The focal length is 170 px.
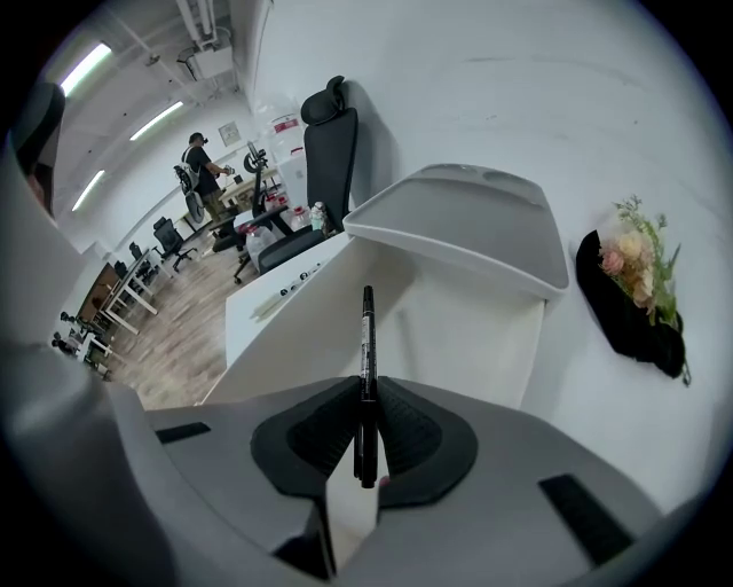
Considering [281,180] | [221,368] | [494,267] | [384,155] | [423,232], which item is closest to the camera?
[494,267]

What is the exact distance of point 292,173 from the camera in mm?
1097

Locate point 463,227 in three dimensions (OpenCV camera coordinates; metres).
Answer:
(0.079, -0.053, 0.127)

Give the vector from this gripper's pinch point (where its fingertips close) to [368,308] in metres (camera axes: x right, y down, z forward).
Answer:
(0.008, -0.039, 0.031)

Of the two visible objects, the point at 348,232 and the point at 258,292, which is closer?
the point at 348,232

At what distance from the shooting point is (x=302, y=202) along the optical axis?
1265 mm

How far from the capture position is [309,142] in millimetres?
711

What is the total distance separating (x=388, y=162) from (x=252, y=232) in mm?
1202

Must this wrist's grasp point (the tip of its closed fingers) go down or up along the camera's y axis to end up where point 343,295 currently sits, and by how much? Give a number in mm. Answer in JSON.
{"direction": "up", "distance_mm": 49}

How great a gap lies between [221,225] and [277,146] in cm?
78.5

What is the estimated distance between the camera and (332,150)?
1.938ft

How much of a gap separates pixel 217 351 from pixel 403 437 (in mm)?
1600

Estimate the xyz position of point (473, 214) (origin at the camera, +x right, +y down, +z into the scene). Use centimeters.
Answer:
(9.9, -7.1, 13.8)

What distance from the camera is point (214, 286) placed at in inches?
64.15

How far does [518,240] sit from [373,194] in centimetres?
79.4

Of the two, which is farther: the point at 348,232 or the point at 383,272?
the point at 383,272

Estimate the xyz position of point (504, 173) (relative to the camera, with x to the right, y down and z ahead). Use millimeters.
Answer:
(225, -193, 205)

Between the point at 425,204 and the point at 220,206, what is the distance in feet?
7.961

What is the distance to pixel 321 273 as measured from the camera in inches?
5.85

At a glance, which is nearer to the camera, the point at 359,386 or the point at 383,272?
the point at 359,386

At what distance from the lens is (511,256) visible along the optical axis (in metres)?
0.098

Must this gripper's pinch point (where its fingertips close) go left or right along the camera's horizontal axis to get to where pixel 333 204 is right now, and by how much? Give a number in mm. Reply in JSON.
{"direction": "left", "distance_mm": 146}

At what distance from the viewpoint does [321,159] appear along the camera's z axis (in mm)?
685

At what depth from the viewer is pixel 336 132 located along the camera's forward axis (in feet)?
1.738

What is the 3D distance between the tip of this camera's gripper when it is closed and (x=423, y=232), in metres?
0.116

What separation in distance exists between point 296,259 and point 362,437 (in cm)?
27.3

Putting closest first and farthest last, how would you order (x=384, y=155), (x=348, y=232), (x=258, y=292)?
(x=348, y=232) → (x=258, y=292) → (x=384, y=155)
